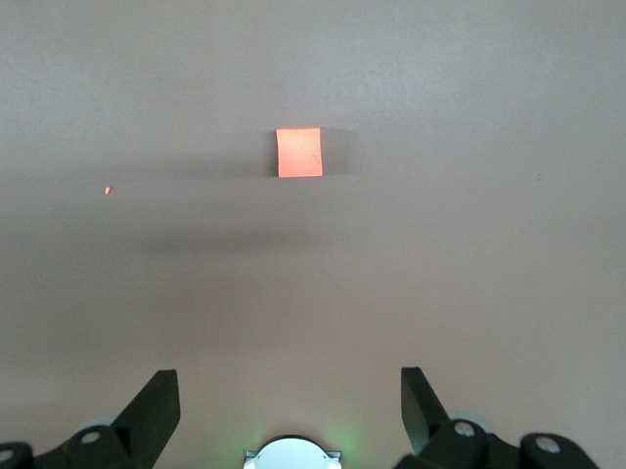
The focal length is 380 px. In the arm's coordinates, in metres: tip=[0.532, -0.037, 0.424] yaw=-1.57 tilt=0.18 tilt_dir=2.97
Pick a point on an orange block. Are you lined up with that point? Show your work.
Orange block: pixel (298, 144)
Going straight down, the gripper lands at: (314, 192)
Offset right in the image ≈ -0.018 m
Offset up in the image ≈ 0.075 m
Image right, in the arm's axes = (cos(yaw), sin(yaw)) = (cos(-1.57), sin(-1.57)) = (0.001, -1.000)
Image up, in the arm's axes = (-sin(yaw), cos(yaw)) = (1.000, 0.001)
Move = offset right * image right + offset up * image up = -0.018 * (0.001, -1.000) + 0.075 * (1.000, 0.001) = (0.075, 0.018) m
Goal = tip + move = (0.532, -0.037) + (0.075, 0.018) = (0.607, -0.019) m
Distance to move = sqrt(0.075^2 + 0.018^2) = 0.077 m
Lined up (within 0.02 m)? 0.077 >= 0.02, so no
